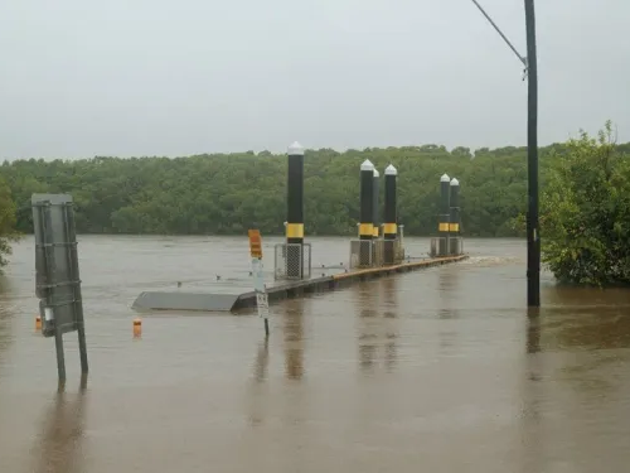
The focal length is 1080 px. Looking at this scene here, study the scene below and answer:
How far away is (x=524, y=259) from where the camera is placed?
4705 cm

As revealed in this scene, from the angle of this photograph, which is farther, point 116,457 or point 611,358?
point 611,358

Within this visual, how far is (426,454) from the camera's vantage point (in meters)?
7.94

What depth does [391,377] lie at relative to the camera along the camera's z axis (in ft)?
38.5

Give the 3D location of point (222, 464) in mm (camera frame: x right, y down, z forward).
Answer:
(-653, 1609, 7607)

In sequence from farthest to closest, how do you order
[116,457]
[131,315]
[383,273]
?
[383,273]
[131,315]
[116,457]

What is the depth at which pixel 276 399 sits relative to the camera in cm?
1035

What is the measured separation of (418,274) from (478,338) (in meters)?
18.2

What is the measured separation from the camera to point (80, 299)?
1211cm

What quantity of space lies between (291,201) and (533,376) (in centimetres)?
1432

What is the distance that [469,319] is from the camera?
1852 centimetres

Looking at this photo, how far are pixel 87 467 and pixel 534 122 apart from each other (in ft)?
47.9

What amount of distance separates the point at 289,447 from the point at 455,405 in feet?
7.67

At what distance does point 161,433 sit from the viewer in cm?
868

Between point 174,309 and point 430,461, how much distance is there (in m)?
12.4

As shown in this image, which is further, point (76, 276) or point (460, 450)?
point (76, 276)

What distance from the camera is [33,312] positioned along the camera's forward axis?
2003 cm

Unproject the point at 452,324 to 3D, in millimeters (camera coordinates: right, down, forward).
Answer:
(2246, 1437, 17654)

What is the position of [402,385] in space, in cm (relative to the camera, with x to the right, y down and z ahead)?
(90, 154, 1119)

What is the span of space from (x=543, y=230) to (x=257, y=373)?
57.6 ft

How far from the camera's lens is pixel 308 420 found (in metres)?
9.22

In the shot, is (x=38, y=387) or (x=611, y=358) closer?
(x=38, y=387)

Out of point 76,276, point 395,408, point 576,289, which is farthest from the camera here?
point 576,289
